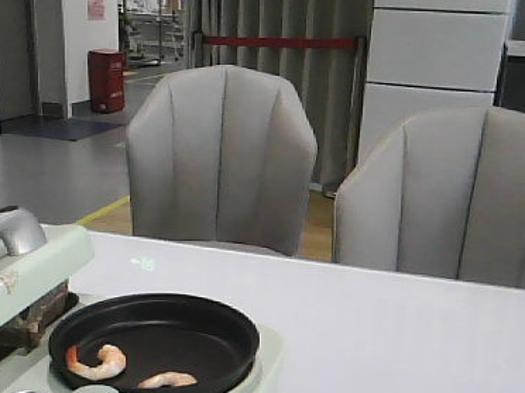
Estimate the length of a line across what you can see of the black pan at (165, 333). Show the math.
Real size ≈ 15.8 cm
Edges: (50, 350), (257, 350)
Apparent size = 257 - 50 = 207 px
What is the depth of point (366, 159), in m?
1.325
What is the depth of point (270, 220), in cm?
182.4
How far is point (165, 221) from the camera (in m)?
1.852
